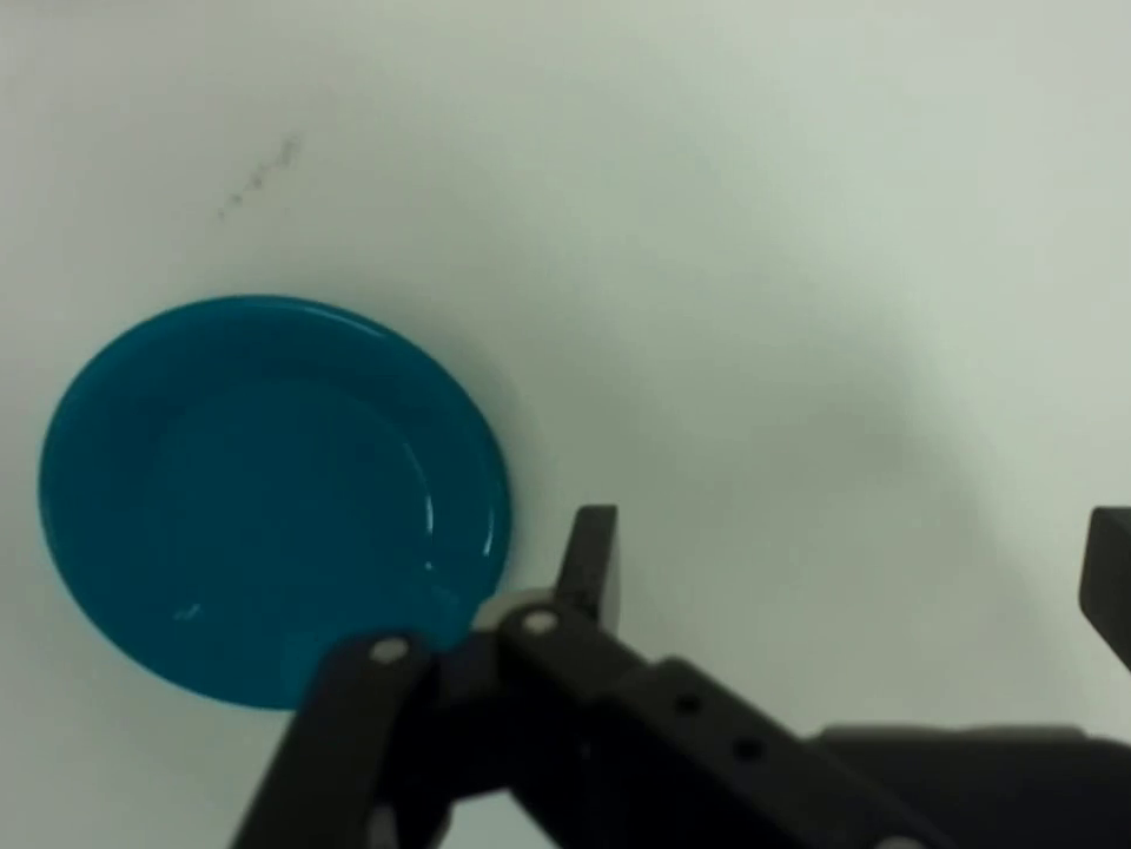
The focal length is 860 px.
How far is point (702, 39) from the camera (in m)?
0.175
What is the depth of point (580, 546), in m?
0.138
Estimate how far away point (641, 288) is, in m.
0.190
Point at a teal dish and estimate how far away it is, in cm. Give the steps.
Position in the image: (276, 497)
Edges: (62, 579), (476, 406)
Apparent size = √((476 - 62)² + (579 - 406)²) = 449 px
Real size ≈ 9.9 cm
Depth = focal length × real size / apparent size = 860 × 9.9 / 449 = 19.0 cm
